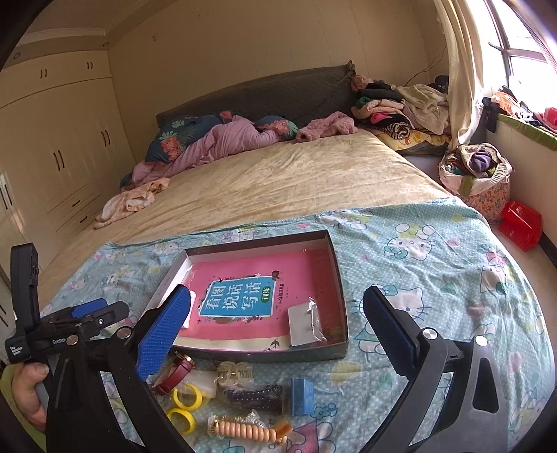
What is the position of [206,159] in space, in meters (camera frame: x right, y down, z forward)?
(-0.513, -0.505, 1.453)

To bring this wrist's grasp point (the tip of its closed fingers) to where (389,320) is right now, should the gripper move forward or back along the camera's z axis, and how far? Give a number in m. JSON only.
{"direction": "back", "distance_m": 0.051}

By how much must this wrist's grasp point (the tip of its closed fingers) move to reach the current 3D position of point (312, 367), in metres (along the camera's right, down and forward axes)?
(0.041, 0.125, 0.080)

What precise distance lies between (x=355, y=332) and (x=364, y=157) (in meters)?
0.76

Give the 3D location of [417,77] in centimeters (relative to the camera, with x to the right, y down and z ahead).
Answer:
(140.1, -150.2, 136.7)

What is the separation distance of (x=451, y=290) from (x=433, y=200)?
0.974ft

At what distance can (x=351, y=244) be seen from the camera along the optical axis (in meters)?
0.38

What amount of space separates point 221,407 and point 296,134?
61.71 inches

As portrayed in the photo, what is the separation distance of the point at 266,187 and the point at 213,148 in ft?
3.06

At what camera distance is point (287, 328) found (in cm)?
26.1

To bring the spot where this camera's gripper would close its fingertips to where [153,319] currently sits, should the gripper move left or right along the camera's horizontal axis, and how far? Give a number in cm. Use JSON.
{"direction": "left", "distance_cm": 5.6}

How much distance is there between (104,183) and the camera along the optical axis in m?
1.89

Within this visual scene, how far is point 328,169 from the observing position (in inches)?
30.12

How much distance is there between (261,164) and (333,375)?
95.2 cm

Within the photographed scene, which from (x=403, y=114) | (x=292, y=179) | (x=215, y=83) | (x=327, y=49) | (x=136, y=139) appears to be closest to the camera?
(x=292, y=179)

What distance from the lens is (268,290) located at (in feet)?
1.06

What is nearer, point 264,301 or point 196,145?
point 264,301

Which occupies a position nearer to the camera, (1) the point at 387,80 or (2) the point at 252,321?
(2) the point at 252,321

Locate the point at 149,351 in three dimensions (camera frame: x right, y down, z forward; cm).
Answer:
(-5.1, 4.9, 6.4)

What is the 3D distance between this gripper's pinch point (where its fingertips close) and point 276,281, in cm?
21.6

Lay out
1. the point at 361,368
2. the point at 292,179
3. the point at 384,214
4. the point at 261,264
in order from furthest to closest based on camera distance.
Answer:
the point at 292,179 > the point at 384,214 > the point at 261,264 > the point at 361,368

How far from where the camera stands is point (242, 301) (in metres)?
0.32

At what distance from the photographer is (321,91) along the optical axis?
1629 millimetres

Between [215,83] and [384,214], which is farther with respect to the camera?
[215,83]

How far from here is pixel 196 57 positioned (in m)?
1.69

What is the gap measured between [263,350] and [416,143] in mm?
1607

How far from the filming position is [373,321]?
93 mm
